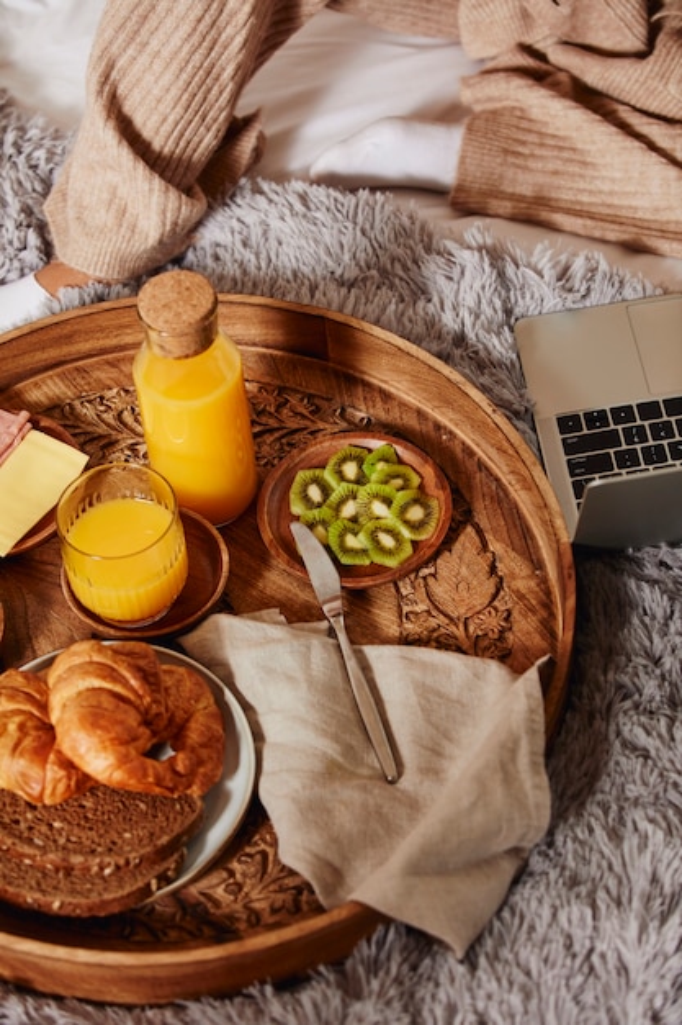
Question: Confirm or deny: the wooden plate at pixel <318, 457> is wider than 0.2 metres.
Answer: no

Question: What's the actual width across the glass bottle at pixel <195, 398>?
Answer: 0.08 metres

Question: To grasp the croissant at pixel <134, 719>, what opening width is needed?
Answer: 0.09 metres

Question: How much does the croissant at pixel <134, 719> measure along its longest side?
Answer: 0.13 metres

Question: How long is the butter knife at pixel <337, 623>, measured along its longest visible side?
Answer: 0.20 metres

